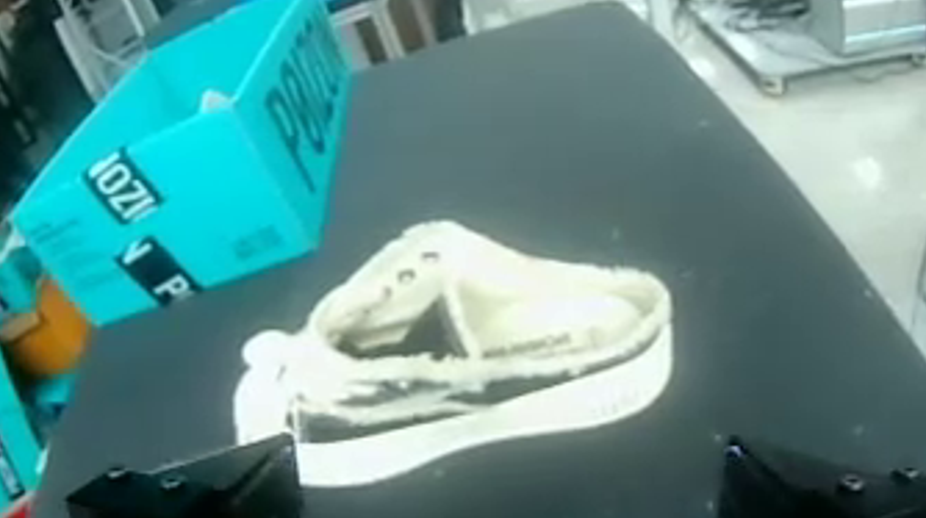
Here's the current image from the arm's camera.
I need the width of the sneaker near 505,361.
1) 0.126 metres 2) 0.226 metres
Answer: 1)
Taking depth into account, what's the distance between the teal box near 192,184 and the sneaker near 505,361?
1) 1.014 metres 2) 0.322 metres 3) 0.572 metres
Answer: 2)
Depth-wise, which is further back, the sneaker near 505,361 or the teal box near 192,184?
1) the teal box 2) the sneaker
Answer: 1)
